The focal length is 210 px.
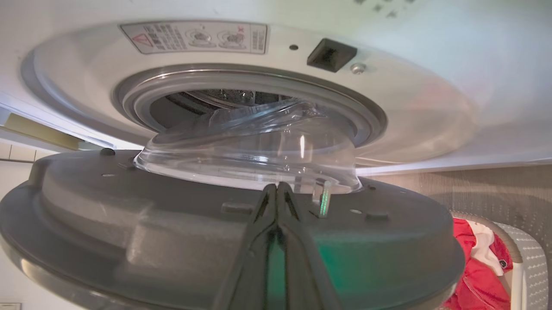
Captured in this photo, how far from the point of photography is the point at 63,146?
0.429m

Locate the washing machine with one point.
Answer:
(409, 107)
